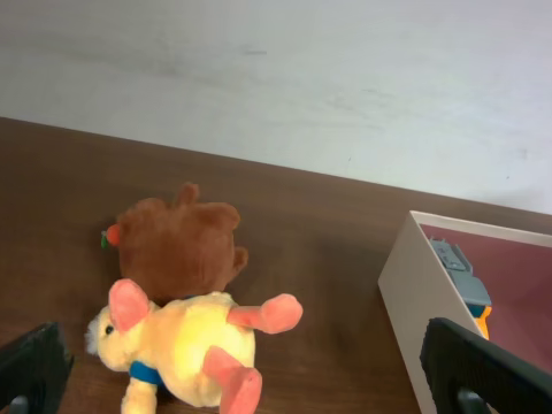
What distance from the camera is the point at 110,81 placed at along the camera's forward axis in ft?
1.84

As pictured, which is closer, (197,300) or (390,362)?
(197,300)

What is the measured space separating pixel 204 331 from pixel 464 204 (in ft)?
1.83

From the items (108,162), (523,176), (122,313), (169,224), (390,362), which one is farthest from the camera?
(523,176)

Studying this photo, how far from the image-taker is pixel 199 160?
1.930ft

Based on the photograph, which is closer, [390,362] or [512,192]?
[390,362]

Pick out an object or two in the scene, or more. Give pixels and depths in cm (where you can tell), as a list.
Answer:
- toy truck (461,282)
- container (415,292): 33.5 cm
- wall (342,79): 56.5 cm
- yellow plush (186,338): 21.7 cm

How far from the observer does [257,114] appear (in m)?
0.59

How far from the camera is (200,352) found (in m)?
0.21

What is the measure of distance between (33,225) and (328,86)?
1.429 feet

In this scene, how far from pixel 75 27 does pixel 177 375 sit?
1.755 ft

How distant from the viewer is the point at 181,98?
0.58 m

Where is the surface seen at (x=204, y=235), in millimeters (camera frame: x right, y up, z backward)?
(-57, -22, -291)

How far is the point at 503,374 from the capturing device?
0.233 feet

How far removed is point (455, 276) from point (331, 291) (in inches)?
4.52

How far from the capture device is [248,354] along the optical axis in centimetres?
23.0

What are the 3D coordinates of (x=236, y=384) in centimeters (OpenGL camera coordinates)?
(-2.1, -9.1, -19.0)

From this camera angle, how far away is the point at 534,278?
40.1 centimetres
